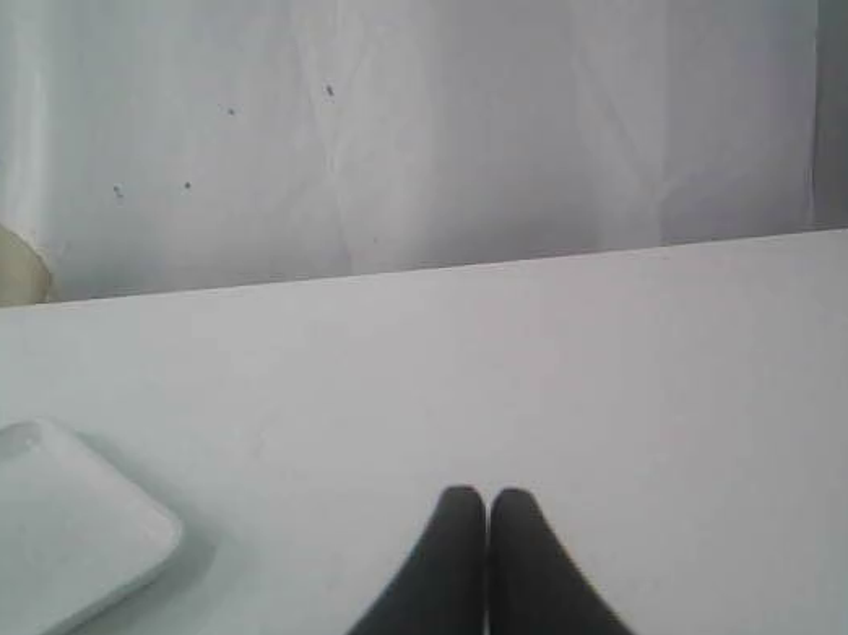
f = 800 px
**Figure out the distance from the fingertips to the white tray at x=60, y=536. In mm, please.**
415

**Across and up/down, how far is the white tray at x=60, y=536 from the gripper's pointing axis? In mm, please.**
left: 232, then down: 181

